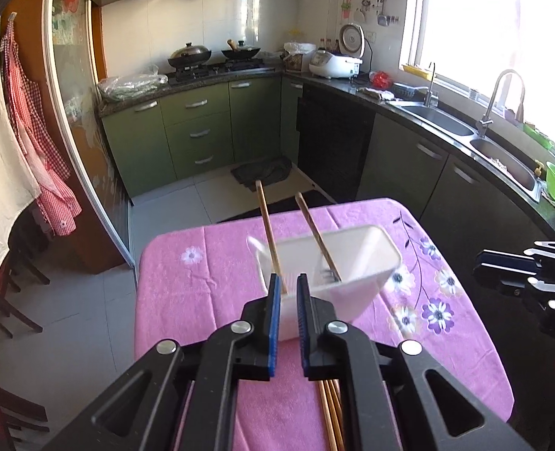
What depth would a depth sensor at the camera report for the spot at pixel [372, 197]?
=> 118 cm
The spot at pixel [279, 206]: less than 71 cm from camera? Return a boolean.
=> False
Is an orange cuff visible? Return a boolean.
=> False
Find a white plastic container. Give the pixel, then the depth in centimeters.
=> [363, 256], 26 cm
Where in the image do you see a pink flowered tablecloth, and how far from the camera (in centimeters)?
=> [197, 279], 39 cm
